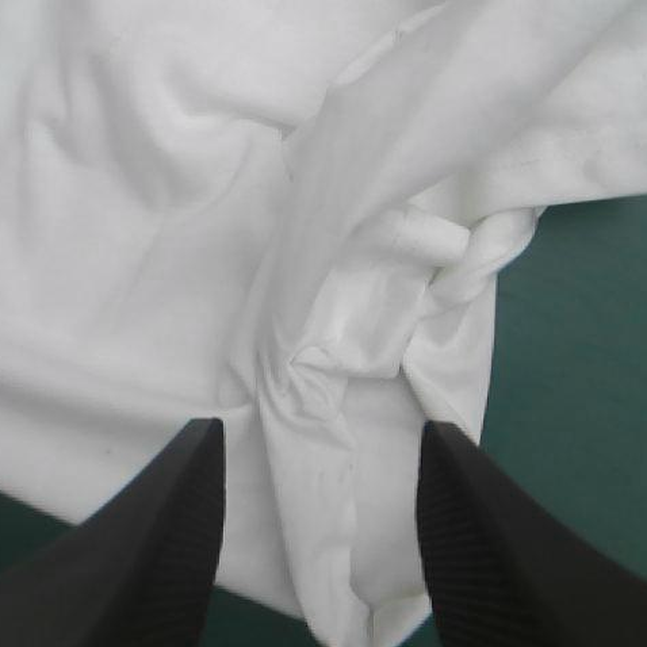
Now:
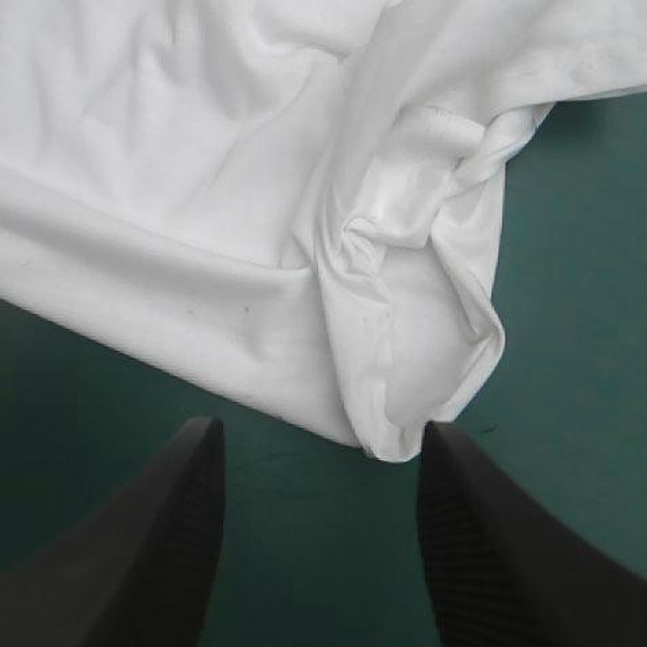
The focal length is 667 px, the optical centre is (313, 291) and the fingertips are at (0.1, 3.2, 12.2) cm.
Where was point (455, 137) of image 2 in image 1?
[430, 247]
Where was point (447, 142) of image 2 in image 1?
[420, 254]
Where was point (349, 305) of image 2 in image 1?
[301, 458]
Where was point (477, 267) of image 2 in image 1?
[461, 401]
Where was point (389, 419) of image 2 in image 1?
[355, 590]
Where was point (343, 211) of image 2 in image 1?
[287, 346]
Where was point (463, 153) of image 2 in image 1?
[442, 263]
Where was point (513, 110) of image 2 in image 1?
[506, 211]
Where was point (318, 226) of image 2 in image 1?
[259, 359]
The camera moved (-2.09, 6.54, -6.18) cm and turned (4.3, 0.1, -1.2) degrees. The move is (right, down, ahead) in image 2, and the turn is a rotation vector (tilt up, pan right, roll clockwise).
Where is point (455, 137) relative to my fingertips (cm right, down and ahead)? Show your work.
Same point in image 1: (430, 247)
Lens distortion: small
Corrected for the turn = (430, 247) rotated by (-4.3, -0.1, 1.2) degrees = (429, 300)
Disparity in y = 300 - 137 = 163 px
Pixels from centre = 300 - 291 = 9 px
Depth = (focal length * move down - pixels from centre * move ahead) / disparity = (667 * 6.54 - 9 * (-6.18)) / 163 = (4362.18 - (-55.62)) / 163 = 4417.8 / 163 = 27.1 cm
Right of the camera = (x - centre x) * depth / focal length = (455 - 313) * 27.1 / 667 = 5.8 cm
Down from the camera = (y - centre y) * depth / focal length = (137 - 291) * 27.1 / 667 = -6.3 cm
Offset = (right, down, depth) - fingertips = (5.8, -6.3, 27.1) - (0.1, 3.2, 12.2) = (5.7, -9.5, 14.9) cm
Is that point where the fingertips would close? no
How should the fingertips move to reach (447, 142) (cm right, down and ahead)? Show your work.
Same point in image 1: (420, 254)
Lens distortion: small
Corrected for the turn = (420, 254) rotated by (-4.3, -0.1, 1.2) degrees = (419, 306)
Disparity in y = 306 - 142 = 164 px
Pixels from centre = 306 - 291 = 15 px
Depth = (focal length * move down - pixels from centre * move ahead) / disparity = (667 * 6.54 - 15 * (-6.18)) / 164 = (4362.18 - (-92.7)) / 164 = 4454.88 / 164 = 27.2 cm
Right of the camera = (x - centre x) * depth / focal length = (447 - 313) * 27.2 / 667 = 5.5 cm
Down from the camera = (y - centre y) * depth / focal length = (142 - 291) * 27.2 / 667 = -6.1 cm
Offset = (right, down, depth) - fingertips = (5.5, -6.1, 27.2) - (0.1, 3.2, 12.2) = (5.4, -9.3, 15.0) cm
Is that point where the fingertips would close? no
